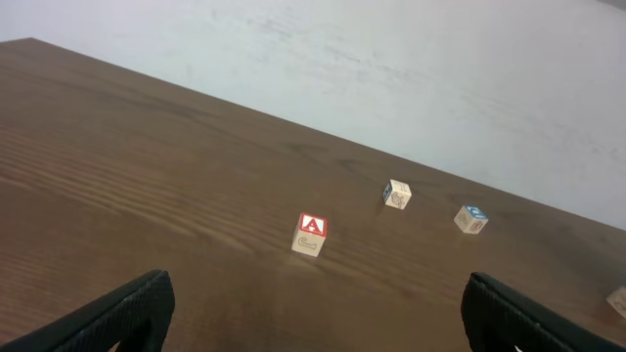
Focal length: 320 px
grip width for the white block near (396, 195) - 0.038 metres
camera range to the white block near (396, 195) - 0.458 metres
